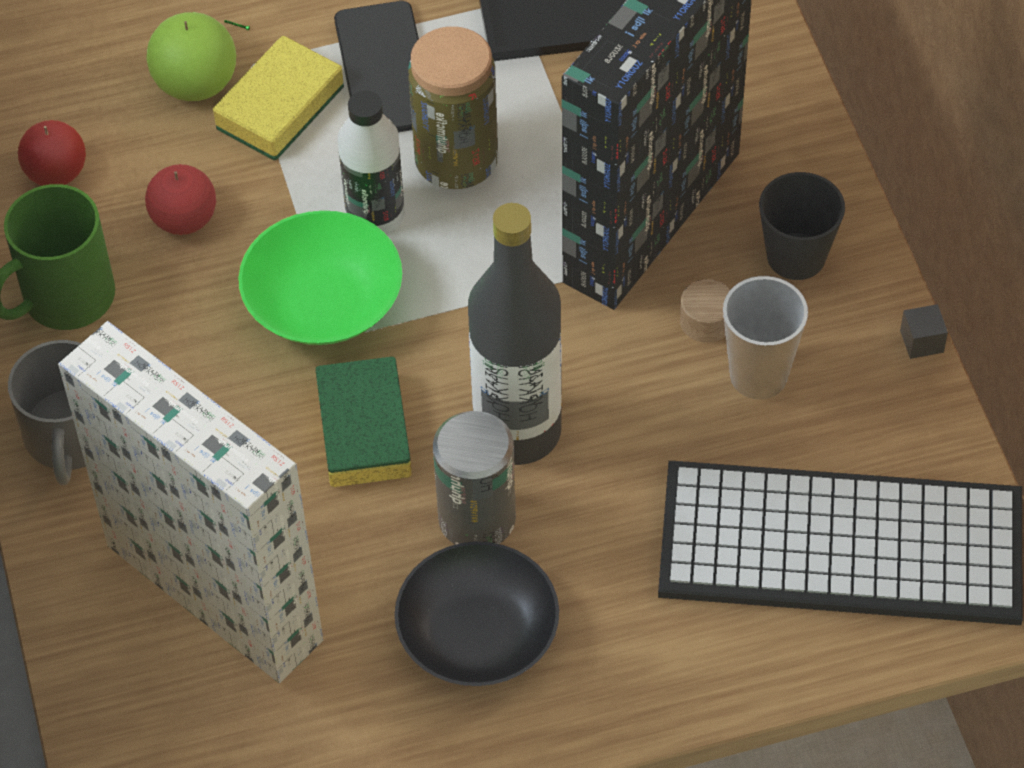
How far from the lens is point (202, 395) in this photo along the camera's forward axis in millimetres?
2106

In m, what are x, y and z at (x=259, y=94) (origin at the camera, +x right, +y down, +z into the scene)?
(-0.235, -0.270, 2.588)

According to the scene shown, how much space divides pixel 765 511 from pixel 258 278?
0.503m

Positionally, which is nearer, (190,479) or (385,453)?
(190,479)

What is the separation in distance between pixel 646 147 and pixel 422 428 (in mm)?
313

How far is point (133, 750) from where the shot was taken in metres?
2.247

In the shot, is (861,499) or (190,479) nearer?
(190,479)

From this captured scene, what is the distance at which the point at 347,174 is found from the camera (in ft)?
8.102

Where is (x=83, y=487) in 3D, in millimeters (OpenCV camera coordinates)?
(-369, 89, 2387)

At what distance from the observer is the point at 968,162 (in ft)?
8.792

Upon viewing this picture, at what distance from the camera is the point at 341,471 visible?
2362 millimetres

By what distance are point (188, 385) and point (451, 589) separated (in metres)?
0.332

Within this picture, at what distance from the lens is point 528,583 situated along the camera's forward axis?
2.309m

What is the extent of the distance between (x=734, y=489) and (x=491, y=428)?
231mm

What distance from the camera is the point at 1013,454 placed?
2.762m

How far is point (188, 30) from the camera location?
2.573 m

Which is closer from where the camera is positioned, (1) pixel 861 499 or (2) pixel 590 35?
(1) pixel 861 499
